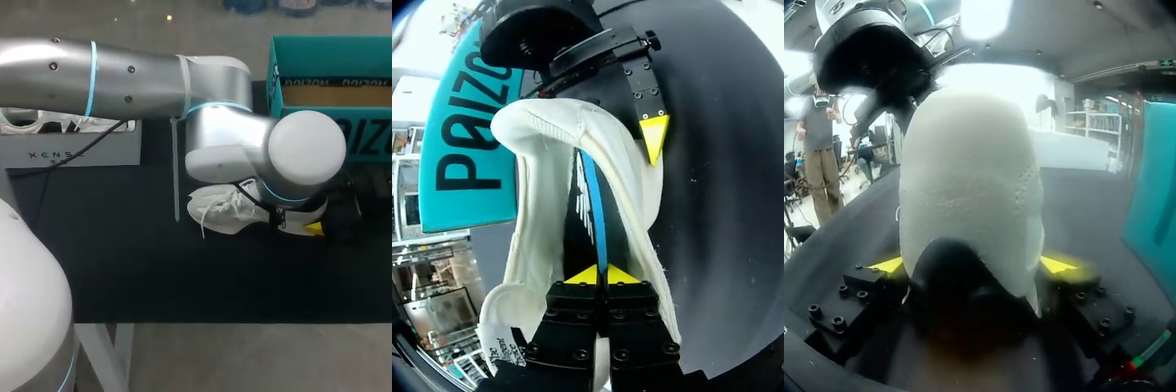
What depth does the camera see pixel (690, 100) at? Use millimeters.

120

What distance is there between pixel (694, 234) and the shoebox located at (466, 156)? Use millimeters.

281

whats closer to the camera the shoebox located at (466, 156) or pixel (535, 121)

pixel (535, 121)

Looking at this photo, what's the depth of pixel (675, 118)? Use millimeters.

130

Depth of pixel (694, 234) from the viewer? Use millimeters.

125

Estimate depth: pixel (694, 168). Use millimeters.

124

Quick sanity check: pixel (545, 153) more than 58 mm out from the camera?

yep

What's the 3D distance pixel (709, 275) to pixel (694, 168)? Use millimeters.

98

